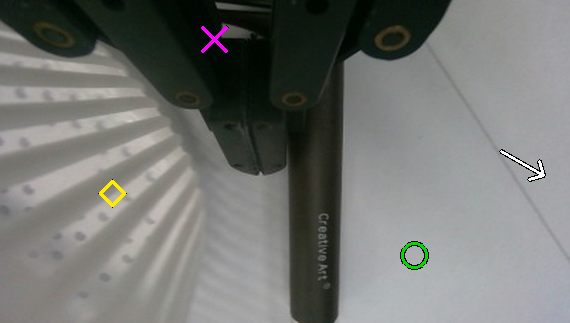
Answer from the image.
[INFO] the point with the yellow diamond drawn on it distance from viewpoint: 0.114 m
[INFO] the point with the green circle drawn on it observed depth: 0.129 m
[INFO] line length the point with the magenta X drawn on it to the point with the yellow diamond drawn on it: 0.075 m
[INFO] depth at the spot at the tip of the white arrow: 0.125 m
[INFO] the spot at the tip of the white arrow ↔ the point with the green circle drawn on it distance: 0.063 m
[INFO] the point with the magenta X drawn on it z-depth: 0.073 m
